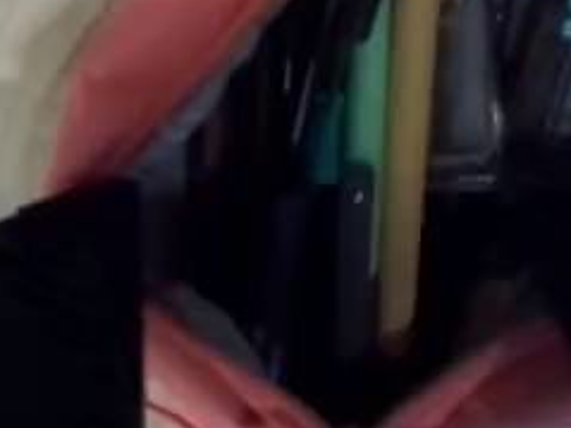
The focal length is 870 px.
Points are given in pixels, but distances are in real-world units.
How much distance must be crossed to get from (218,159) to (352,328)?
55mm

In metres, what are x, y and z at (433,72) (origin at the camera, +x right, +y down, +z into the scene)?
(0.035, -0.034, 0.216)

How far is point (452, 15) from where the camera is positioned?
21.3 centimetres

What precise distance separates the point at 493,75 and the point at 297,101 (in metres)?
0.05

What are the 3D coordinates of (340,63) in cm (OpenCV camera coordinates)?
(1.3, -3.8, 22.1)

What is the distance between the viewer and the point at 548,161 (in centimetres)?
23.7

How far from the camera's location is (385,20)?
211 mm

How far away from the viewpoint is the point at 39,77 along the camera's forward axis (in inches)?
9.22

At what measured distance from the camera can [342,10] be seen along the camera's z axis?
215 millimetres

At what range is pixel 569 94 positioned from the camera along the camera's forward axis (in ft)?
0.75

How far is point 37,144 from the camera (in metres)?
0.24

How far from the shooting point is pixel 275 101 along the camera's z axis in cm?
22.1

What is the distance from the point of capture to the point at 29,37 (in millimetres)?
230

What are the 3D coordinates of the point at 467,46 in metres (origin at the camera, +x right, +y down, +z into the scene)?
(0.042, -0.040, 0.215)
